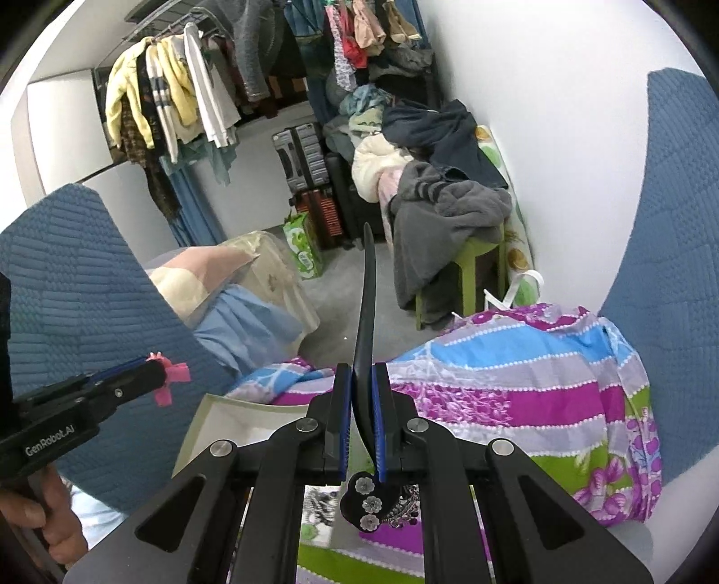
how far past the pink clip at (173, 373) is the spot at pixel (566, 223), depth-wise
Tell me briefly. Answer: 14.9 in behind.
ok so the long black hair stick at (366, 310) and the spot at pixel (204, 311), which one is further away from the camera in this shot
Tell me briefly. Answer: I'd go with the spot at pixel (204, 311).
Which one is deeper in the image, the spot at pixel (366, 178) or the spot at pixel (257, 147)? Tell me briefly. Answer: The farther one is the spot at pixel (257, 147).
